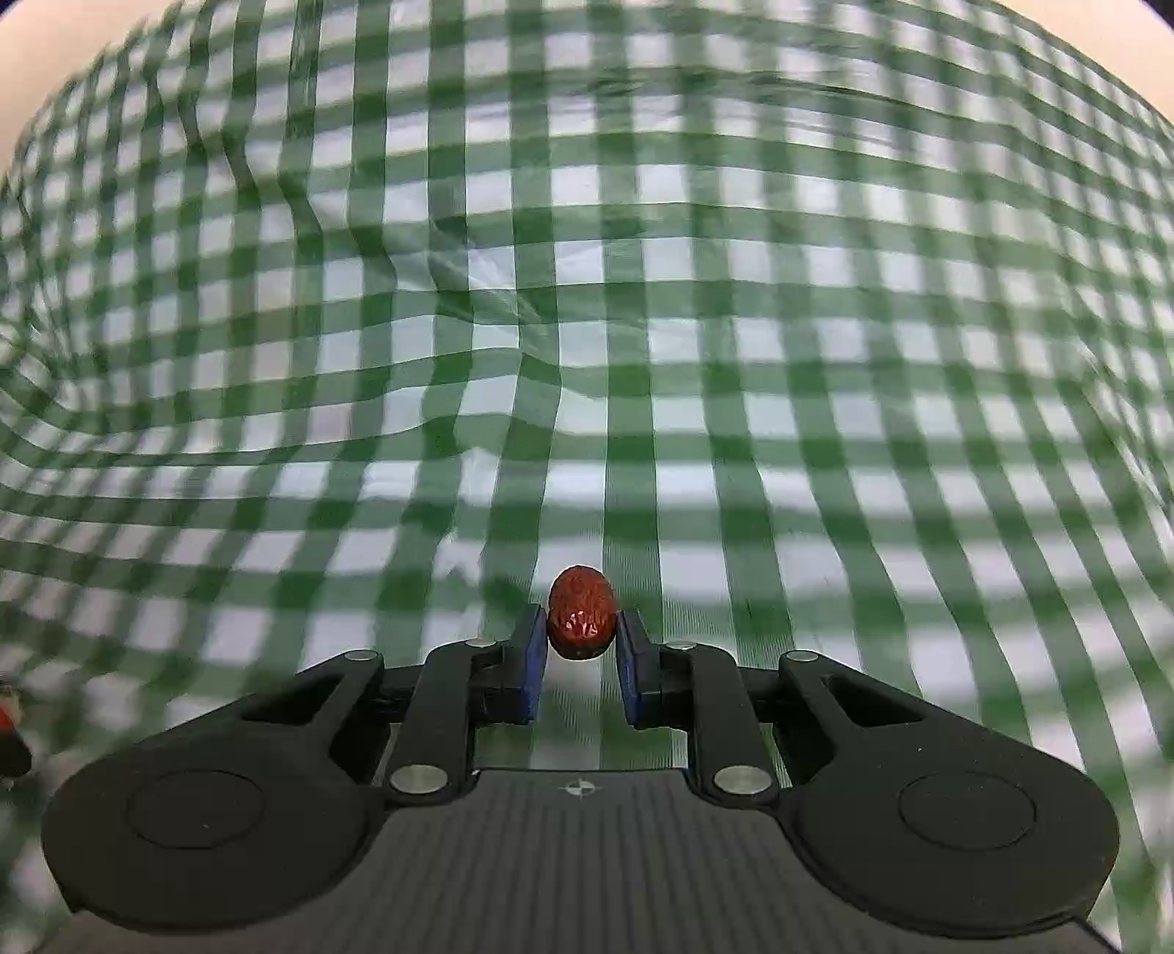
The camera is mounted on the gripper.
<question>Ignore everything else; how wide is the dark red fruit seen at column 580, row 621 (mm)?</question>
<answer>16 mm</answer>
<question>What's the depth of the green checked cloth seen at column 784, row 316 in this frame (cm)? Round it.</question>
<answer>35 cm</answer>
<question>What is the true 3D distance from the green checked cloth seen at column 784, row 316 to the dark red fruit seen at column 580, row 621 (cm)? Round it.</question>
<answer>30 cm</answer>
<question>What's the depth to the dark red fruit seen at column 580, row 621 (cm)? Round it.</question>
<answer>13 cm</answer>
